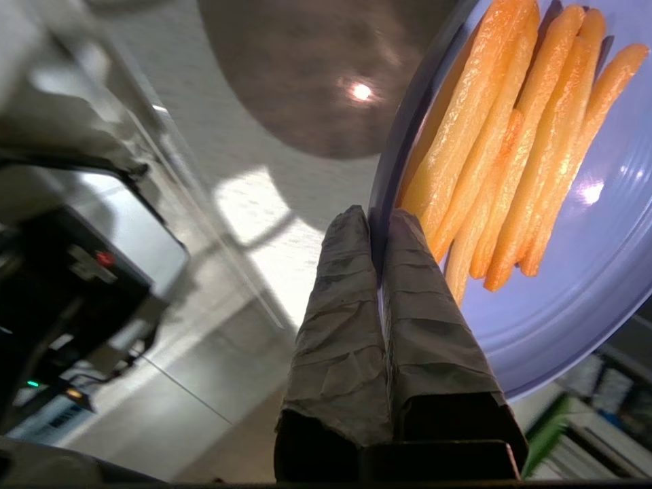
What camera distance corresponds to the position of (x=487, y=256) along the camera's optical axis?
0.17 meters

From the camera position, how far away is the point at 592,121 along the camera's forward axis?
6.55 inches

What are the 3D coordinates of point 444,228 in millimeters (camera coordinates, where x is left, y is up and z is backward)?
(-41, 5, -152)

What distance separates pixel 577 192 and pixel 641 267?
0.06m

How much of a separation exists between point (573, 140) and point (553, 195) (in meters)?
0.02

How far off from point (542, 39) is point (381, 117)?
0.11 meters

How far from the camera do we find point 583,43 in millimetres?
151

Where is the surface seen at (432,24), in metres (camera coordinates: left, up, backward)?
(-0.059, 0.122, -0.245)

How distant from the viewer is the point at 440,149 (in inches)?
5.31

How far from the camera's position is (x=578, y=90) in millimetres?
154

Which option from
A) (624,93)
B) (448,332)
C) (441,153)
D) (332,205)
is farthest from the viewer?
(332,205)

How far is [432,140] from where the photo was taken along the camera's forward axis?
0.14m

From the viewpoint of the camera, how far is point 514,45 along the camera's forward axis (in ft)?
0.45

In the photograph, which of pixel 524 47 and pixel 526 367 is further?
pixel 526 367

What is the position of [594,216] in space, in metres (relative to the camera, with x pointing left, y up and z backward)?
(-0.130, 0.013, -0.211)

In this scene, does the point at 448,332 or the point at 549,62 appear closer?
the point at 448,332

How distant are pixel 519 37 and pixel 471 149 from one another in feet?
0.12

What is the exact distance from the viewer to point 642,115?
0.638 feet

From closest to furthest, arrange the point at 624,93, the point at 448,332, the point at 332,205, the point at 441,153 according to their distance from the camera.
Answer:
the point at 448,332 → the point at 441,153 → the point at 624,93 → the point at 332,205

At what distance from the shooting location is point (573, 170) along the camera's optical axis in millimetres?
169
